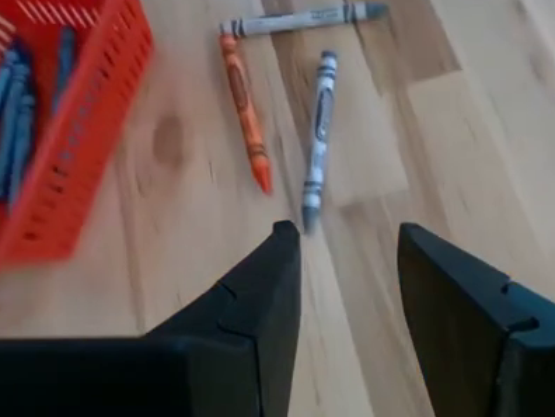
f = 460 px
[request] Would the hand remain short of the red basket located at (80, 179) following a 40 mm forward move along its axis? Answer in JSON.
[reply] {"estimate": true}
[request] lateral offset of the red basket from the end effector's fingertips. Use millimetres. Answer in JSON. Use signs: + is left.
[reply] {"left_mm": 119}
[request] lateral/vertical alignment correction for the orange crayon located at (244, 111)
Use millimetres. Answer in JSON. Count left and up as positive.
[reply] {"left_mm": 45, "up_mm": 1}
[request] I need to line up with the grey crayon located at (317, 135). How far sideways? Use millimetres. Answer in JSON. Positive means left.
[reply] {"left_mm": 9}
